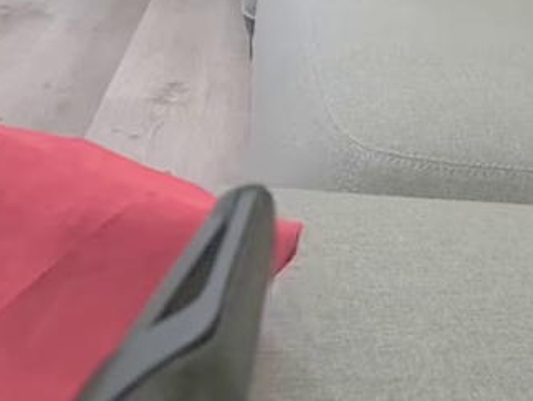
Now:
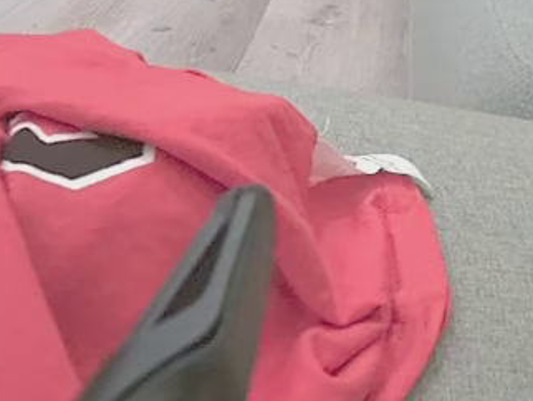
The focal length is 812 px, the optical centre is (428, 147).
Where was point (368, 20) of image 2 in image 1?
[214, 95]
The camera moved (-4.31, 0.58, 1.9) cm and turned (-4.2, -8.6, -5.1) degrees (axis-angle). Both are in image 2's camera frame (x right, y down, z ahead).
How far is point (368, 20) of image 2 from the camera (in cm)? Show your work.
Same point in image 1: (214, 95)
Lens distortion: small
Corrected for the turn = (214, 95) rotated by (4.2, 8.6, 5.1) degrees = (347, 24)
Parallax in x = 347 - 368 = -21 px
Pixels from centre = 347 - 428 = -81 px
Depth = (focal length · move right - pixels from centre · move ahead) / parallax = (812 · (-4.31) - (-81) · 1.9) / (-21) = (-3499.72 - (-153.9)) / (-21) = -3345.82 / (-21) = 159.3 cm
